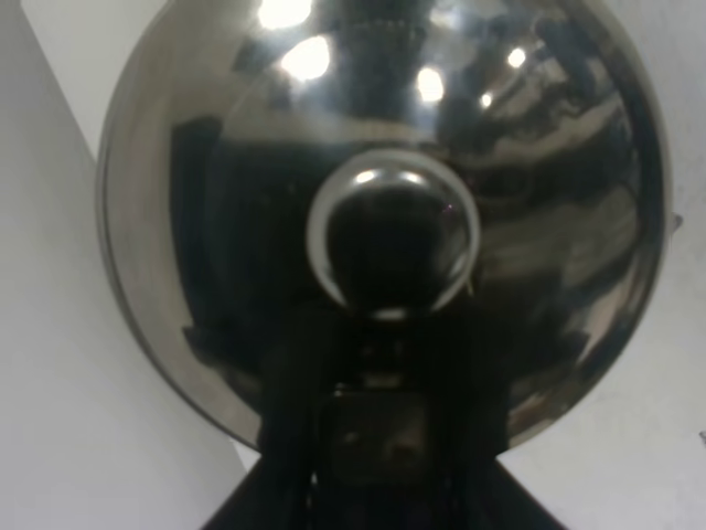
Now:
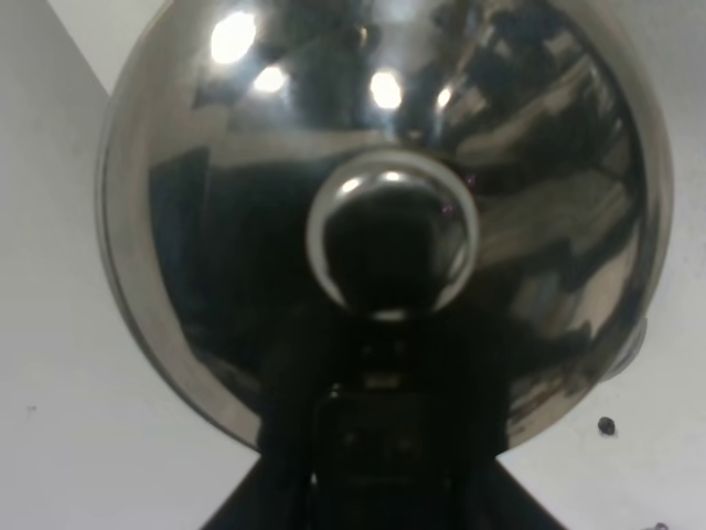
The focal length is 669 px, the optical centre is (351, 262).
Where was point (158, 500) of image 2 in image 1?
[22, 473]
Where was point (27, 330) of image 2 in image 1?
out of view
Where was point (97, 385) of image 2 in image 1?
out of view
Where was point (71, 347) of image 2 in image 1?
out of view
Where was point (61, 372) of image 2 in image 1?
out of view
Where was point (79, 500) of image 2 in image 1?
out of view
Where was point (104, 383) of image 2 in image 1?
out of view
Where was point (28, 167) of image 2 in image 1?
out of view
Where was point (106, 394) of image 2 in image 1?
out of view
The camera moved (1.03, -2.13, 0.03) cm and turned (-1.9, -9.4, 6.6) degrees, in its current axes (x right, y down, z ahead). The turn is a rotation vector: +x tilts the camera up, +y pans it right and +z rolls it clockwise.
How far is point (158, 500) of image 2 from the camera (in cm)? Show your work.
In image 1: (22, 473)
Lens distortion: small
Without the rotation = (22, 473) rotated by (1.9, 9.4, -6.6) degrees = (174, 465)
Disparity in y = 465 - 500 = -35 px
Pixels from centre = 465 - 262 = 203 px
Depth = (focal length · move down - pixels from centre · move ahead) / disparity = (669 · (-2.13) - 203 · 0.03) / (-35) = (-1424.97 - 6.09) / (-35) = -1431.06 / (-35) = 40.9 cm
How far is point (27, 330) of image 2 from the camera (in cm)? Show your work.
In image 1: out of view, so can't triangulate
Estimated depth ≈ 36.5 cm
